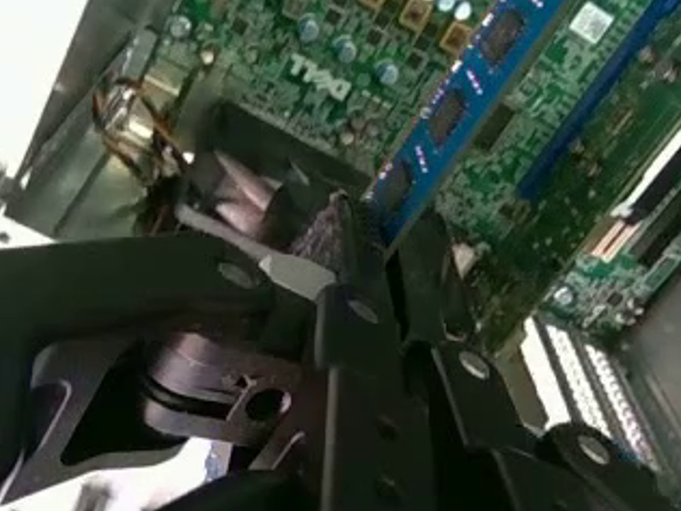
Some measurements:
I need to know which is nearer the camera, the surface at (673, 481) or the ram located at (494, 57). the ram located at (494, 57)
Hey, which is nearer the camera, the surface at (440, 421) or the surface at (529, 136)? the surface at (440, 421)
For this image, determine the depth of the surface at (304, 205). A rough figure will do. around 266 millimeters
How far from the camera would you say the surface at (608, 89) is? A rough figure will do. around 335 millimeters
